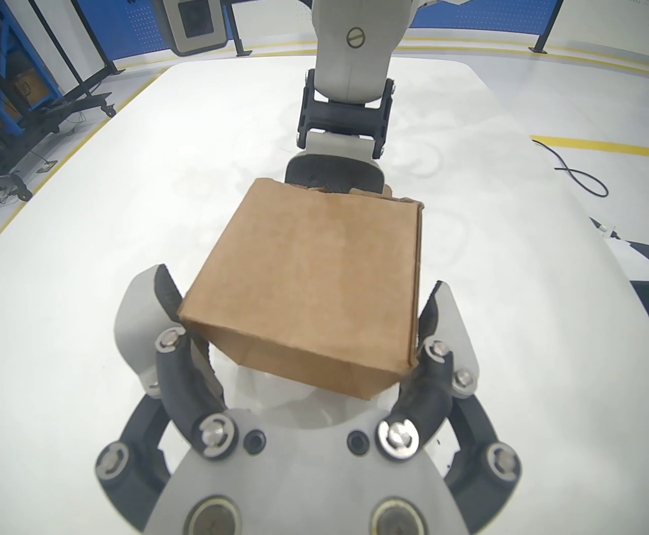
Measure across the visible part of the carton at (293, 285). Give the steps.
Physical size: about 8.1 cm
Edges: (200, 270), (416, 305)
Size in the image = sqrt((416 - 200)^2 + (305 - 270)^2) = 219 px
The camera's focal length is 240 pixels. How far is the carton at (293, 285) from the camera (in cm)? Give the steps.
Distance = focal length * physical size / size in the image = 240 * 8.1 / 219 = 8.9 cm
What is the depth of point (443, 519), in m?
0.044
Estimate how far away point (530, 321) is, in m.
0.158
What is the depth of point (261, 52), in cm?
227.9
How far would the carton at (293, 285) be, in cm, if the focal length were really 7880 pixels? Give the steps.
Distance = focal length * physical size / size in the image = 7880 * 8.1 / 219 = 291.5 cm
